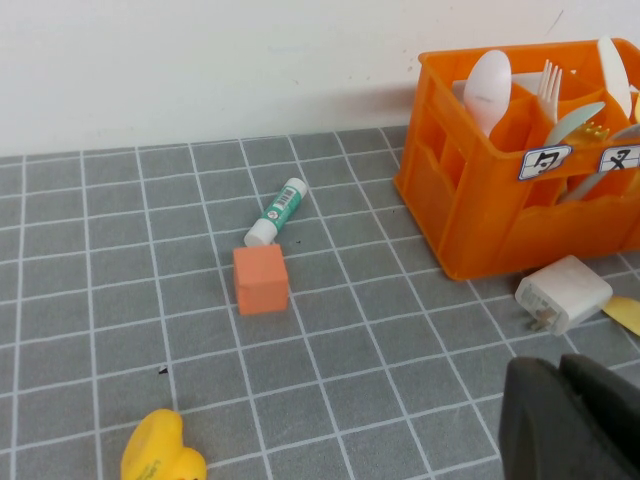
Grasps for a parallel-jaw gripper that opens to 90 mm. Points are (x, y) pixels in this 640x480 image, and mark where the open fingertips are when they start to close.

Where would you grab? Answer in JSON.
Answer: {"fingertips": [[220, 291], [297, 285]]}

